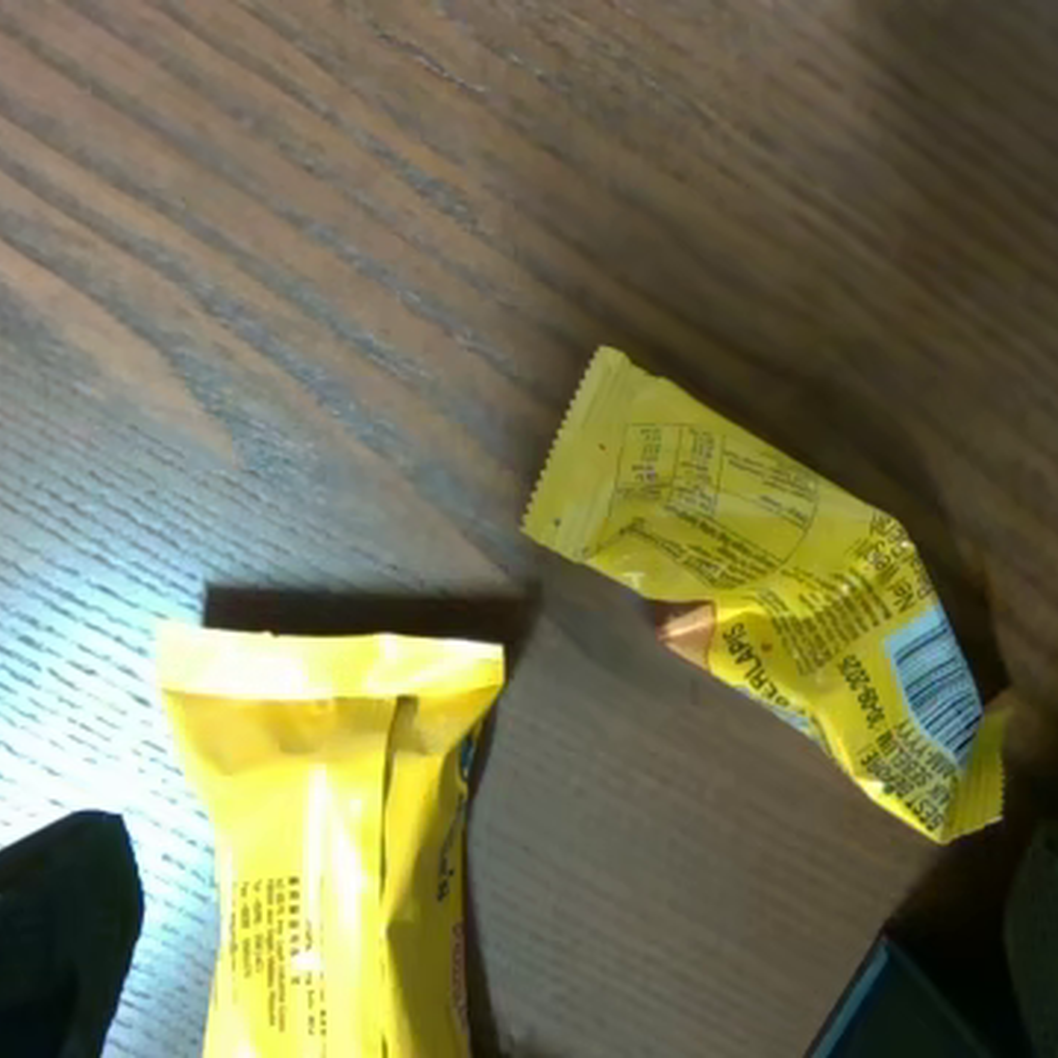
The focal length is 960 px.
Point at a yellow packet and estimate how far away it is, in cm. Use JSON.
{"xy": [674, 504], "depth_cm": 16.2}
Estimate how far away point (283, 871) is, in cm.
17.0
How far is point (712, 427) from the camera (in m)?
0.177
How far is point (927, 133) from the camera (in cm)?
19.3
